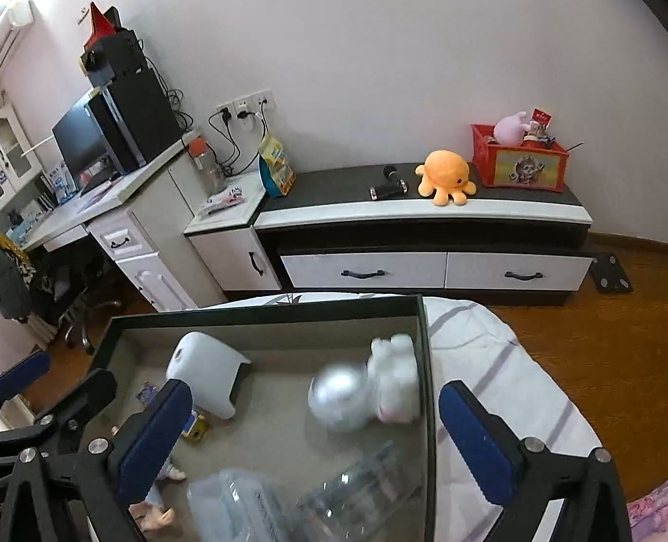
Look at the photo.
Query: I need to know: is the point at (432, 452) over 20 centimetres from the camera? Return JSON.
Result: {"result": false}
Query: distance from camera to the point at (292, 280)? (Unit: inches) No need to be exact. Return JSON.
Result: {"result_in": 45}
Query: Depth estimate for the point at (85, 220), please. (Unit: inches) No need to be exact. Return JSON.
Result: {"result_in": 32}
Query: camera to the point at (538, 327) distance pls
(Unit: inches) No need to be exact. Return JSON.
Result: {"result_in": 35}
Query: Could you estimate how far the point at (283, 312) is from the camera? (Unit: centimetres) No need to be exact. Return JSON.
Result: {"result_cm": 20}
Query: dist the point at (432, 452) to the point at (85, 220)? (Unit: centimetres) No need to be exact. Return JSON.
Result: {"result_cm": 125}
